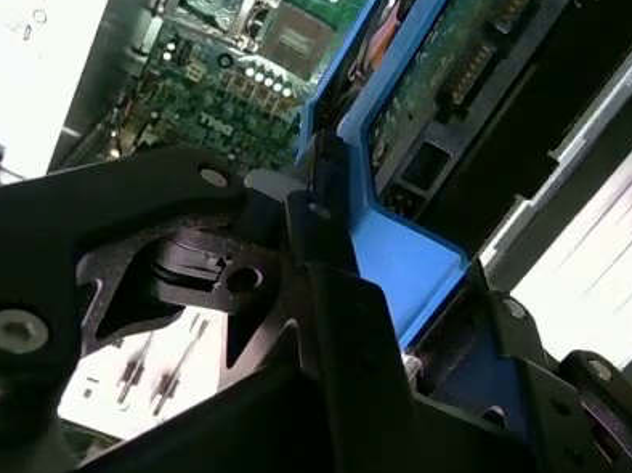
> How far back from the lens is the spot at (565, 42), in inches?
4.5 inches
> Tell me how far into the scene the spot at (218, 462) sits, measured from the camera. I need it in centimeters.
7.0 centimeters
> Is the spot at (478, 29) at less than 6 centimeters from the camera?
nope
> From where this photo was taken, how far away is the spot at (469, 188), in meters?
0.132 meters
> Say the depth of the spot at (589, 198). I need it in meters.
0.328 meters
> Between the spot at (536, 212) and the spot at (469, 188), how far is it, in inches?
8.7 inches
